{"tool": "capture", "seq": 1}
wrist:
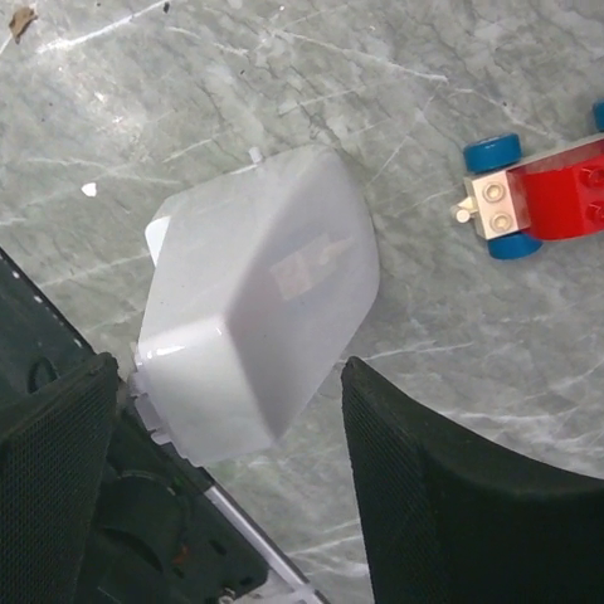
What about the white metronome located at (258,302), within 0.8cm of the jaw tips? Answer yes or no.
no
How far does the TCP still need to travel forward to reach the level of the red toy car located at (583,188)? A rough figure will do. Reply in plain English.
Ignoring sideways offset, the red toy car located at (583,188) is ahead of the fingertips along the gripper's pointing direction by 10cm.
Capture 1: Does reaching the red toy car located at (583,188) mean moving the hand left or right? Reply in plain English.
To center on the red toy car located at (583,188), the arm must translate right.
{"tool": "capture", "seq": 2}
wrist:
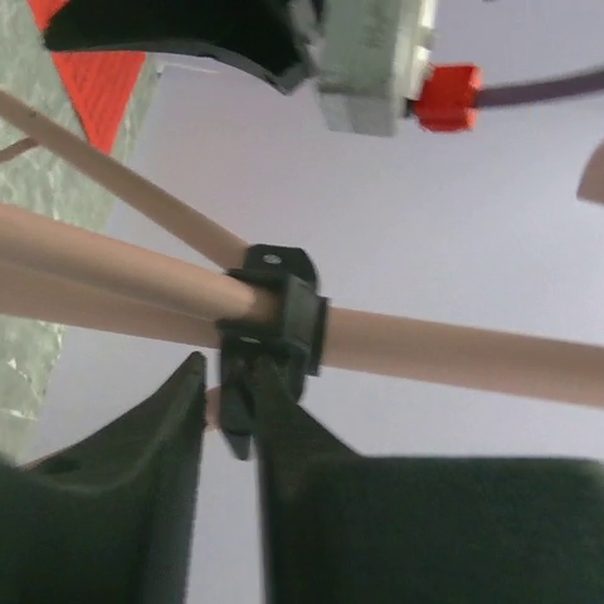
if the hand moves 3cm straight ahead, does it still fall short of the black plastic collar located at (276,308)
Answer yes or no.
no
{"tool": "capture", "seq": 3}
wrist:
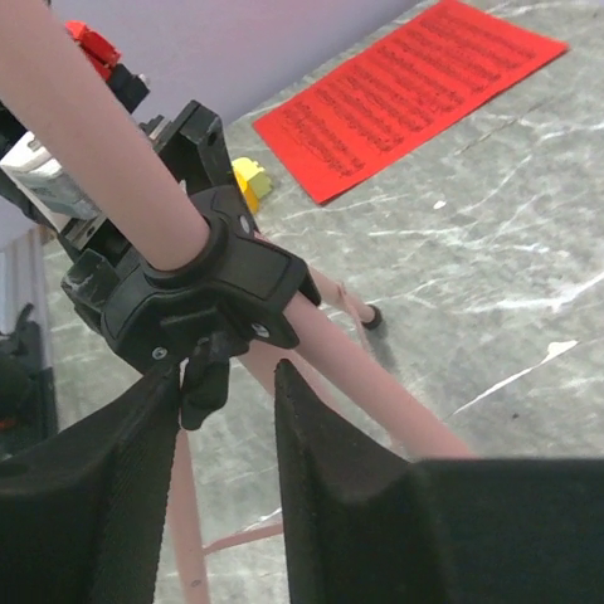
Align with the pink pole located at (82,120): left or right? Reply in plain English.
For alignment with the pink pole located at (82,120), the direction of travel is left.
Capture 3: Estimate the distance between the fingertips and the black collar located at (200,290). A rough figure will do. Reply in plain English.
The separation between the fingertips and the black collar located at (200,290) measures 2cm.
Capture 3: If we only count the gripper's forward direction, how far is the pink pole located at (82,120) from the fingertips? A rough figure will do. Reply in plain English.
The along-axis distance from the fingertips to the pink pole located at (82,120) works out to 3cm.
